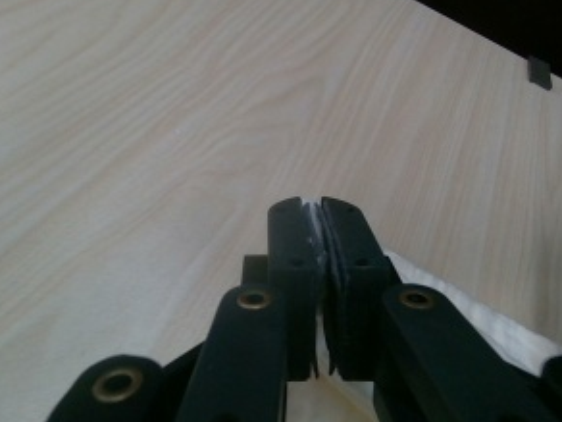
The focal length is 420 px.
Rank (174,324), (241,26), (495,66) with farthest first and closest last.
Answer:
(495,66), (241,26), (174,324)

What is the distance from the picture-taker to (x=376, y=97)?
284 millimetres

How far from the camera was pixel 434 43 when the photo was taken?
13.87 inches

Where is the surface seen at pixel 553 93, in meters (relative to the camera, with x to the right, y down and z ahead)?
(0.235, -0.101, 0.362)

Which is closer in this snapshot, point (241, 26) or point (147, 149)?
point (147, 149)

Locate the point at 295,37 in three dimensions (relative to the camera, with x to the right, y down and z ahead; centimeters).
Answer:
(1.0, -12.4, 29.8)

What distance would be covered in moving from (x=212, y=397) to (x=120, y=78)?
216 millimetres

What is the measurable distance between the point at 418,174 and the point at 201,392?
225mm

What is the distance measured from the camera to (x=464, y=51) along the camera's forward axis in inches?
14.19

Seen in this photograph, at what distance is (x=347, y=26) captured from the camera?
0.328 metres

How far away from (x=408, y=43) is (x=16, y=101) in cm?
28.5

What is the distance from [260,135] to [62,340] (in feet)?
0.456

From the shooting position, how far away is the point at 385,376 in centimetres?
7.2

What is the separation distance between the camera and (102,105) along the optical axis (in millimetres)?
211

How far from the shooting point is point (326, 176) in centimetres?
22.8

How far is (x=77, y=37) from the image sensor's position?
0.769ft

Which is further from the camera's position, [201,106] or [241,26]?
[241,26]

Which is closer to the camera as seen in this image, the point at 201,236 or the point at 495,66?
the point at 201,236

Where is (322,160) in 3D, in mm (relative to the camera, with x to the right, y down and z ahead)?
(23, -28, 234)

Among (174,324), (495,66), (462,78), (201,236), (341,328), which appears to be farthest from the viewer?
(495,66)

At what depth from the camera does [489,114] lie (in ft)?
1.028

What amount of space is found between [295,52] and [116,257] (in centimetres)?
19.0
